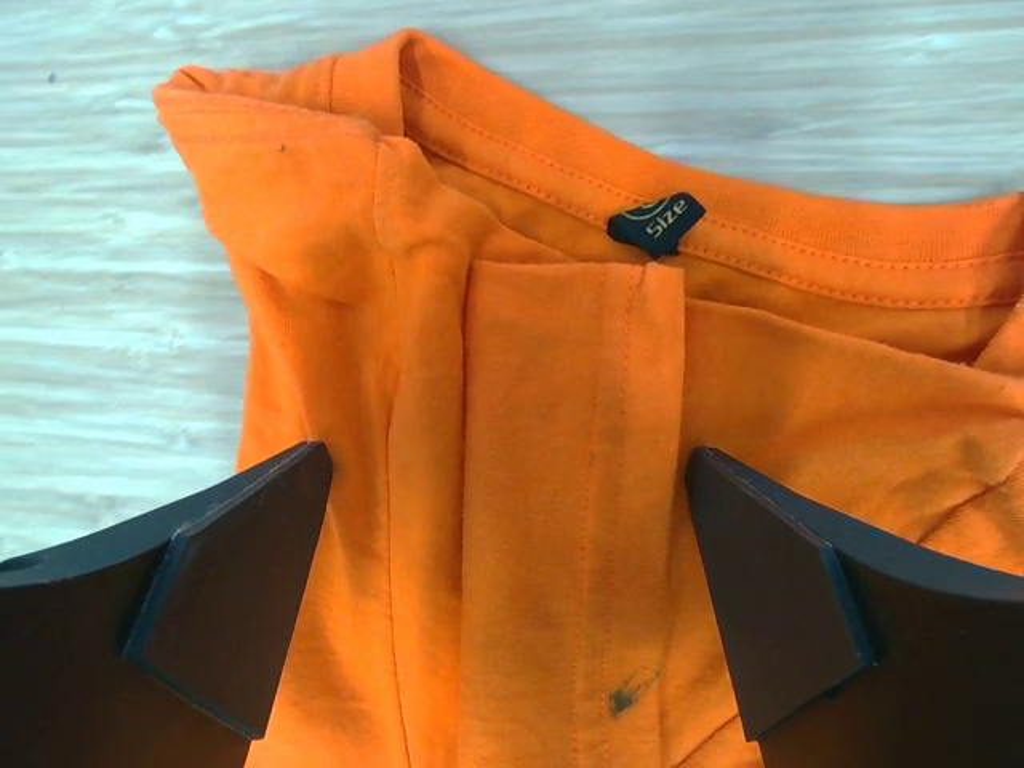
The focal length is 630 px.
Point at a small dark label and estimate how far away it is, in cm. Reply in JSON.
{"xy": [656, 224], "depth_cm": 14.0}
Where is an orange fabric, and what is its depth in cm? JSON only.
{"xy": [509, 380], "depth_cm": 13.7}
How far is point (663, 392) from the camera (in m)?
0.133
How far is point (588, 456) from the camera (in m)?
0.135
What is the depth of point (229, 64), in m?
0.169
